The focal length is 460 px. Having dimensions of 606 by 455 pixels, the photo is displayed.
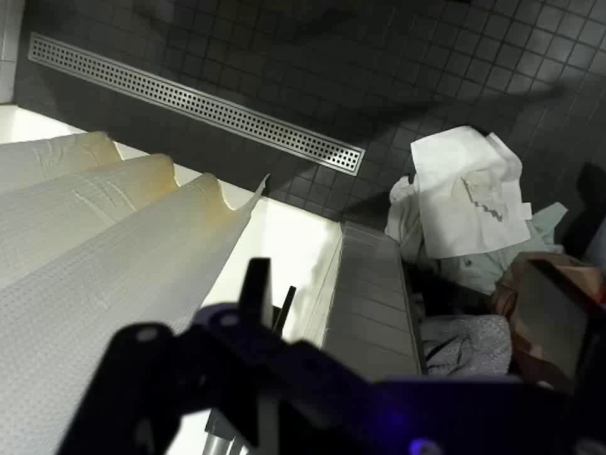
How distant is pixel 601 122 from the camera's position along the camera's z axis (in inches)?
42.92

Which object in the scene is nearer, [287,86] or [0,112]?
[287,86]

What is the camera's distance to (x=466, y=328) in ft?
2.700

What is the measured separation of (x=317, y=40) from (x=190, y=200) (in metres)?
0.475

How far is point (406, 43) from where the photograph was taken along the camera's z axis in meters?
1.062

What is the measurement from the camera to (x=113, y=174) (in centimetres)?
98.7

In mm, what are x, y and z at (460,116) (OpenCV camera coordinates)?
(375, -264, 1096)

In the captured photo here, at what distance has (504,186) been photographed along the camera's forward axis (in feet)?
3.675

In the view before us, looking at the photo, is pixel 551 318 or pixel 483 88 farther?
pixel 483 88

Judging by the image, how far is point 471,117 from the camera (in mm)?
1096

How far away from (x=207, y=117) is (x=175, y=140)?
10.8 centimetres

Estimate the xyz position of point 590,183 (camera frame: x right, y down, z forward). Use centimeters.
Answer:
(71.0, -10.8, 113.0)

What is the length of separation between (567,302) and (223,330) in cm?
9.7

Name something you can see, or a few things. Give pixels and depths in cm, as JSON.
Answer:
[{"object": "metal drain", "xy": [197, 104], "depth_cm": 116.3}, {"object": "dark tiled floor", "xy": [312, 69], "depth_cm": 110.0}]

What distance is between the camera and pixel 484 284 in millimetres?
1104

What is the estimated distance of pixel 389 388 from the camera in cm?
9.2

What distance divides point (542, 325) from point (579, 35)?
114.4 centimetres

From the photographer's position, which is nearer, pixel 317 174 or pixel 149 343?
pixel 149 343
